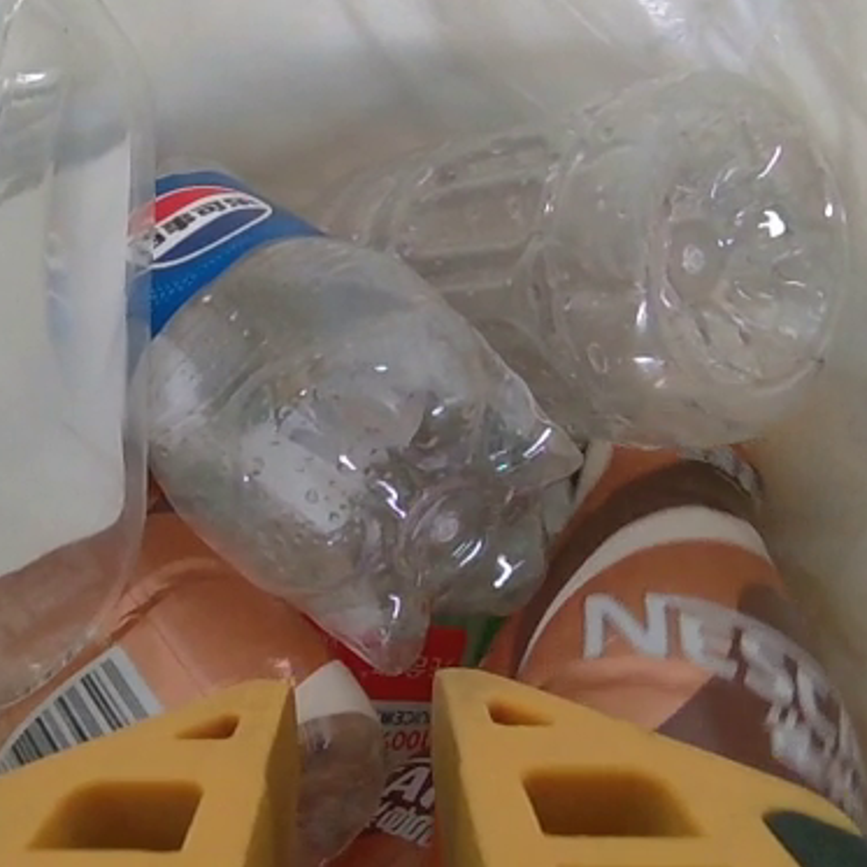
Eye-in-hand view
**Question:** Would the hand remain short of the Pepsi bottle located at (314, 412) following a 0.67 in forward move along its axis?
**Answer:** yes

